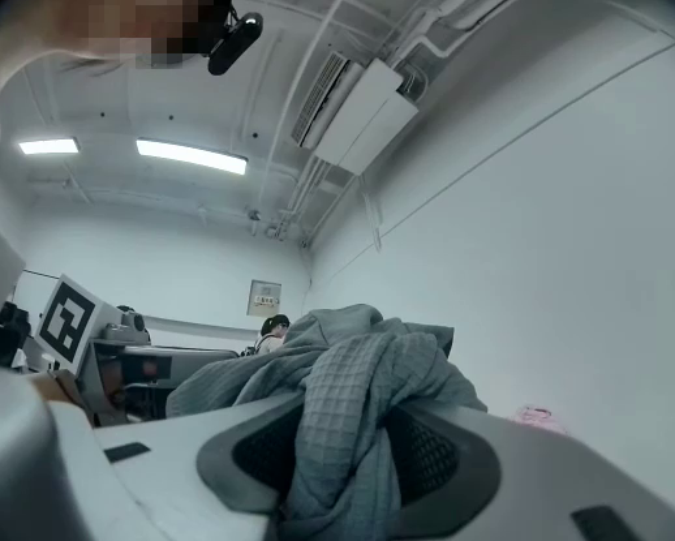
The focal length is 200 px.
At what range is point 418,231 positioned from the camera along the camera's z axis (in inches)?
53.85

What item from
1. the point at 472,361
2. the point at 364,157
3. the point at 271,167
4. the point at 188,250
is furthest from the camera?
the point at 188,250

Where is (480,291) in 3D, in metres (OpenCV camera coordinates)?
(0.732, 0.092, 0.871)

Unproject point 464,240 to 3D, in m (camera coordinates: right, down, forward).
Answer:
(0.726, -0.187, 1.016)

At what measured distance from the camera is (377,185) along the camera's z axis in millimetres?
2045

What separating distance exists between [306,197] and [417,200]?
5.400 feet

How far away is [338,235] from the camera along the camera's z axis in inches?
104.82

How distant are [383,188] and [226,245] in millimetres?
2501

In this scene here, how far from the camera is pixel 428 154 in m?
1.419

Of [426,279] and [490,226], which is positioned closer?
[490,226]

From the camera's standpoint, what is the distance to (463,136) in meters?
1.121

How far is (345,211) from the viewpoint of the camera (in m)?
2.597

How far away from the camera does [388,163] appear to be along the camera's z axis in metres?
1.928

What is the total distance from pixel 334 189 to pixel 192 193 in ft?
7.031

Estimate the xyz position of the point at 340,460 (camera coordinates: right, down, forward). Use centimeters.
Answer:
(0.0, 7.1, 5.5)

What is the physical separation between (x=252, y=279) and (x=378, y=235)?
6.980 ft

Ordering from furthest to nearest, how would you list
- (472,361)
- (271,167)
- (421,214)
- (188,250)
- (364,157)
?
(188,250) → (271,167) → (364,157) → (421,214) → (472,361)

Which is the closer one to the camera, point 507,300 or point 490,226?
point 507,300

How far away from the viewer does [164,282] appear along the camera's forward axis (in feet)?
7.806

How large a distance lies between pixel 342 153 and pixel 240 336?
270.8cm

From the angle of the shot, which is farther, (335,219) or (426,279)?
(335,219)

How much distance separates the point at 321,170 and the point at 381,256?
1.336 m

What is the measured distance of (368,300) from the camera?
5.769ft
